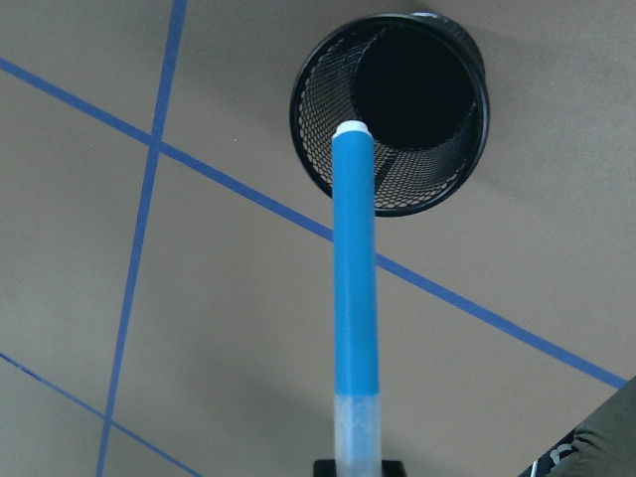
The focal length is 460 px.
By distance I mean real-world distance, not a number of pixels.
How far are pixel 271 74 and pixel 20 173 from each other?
0.951ft

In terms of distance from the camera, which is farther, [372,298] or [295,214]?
[295,214]

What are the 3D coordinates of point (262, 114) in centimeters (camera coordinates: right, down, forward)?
(-4.1, -9.0, 33.7)

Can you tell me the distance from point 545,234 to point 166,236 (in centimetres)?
31.4

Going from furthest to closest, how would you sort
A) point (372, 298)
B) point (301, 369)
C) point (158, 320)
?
point (158, 320) → point (301, 369) → point (372, 298)

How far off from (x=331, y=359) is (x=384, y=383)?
52 mm

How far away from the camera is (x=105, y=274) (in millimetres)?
473

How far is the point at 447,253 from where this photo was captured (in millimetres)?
339

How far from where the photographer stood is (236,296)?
0.43 metres

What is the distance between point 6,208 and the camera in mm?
472

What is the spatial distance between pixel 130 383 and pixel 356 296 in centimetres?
48.7

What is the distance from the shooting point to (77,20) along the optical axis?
35.1cm

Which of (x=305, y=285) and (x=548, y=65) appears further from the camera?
(x=305, y=285)

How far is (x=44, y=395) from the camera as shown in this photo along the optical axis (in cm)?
62.3

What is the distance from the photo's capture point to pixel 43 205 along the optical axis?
45.5 cm

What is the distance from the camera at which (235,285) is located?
421 mm

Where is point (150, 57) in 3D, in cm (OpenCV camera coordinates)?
(-12.7, -13.6, 34.6)

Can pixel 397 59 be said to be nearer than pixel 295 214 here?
Yes

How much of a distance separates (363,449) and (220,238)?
28.9cm

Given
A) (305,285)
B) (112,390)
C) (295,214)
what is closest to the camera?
(295,214)

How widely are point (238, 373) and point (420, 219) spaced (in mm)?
261

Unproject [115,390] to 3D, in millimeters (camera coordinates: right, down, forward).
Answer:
(-248, 188, 562)

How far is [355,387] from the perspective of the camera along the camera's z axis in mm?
143
